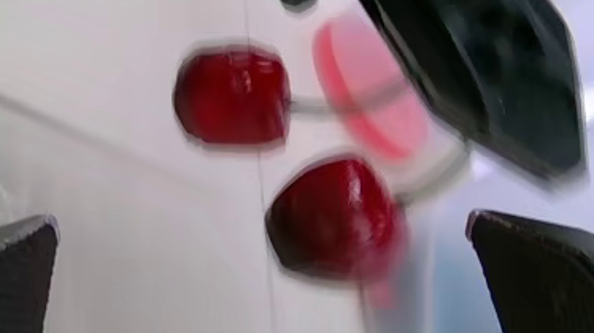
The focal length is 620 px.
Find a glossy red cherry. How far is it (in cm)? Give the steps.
Location: (334, 222)
Edge pixels: (298, 176), (371, 280)
Apparent size = sqrt((371 - 298)**2 + (280 - 176)**2) = 127 px
True size ~ 2.7 cm
Depth = focal length * true size / apparent size = 620 * 2.7 / 127 = 13.2 cm
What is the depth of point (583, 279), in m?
0.071
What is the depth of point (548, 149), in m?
0.111
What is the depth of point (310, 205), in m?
0.123
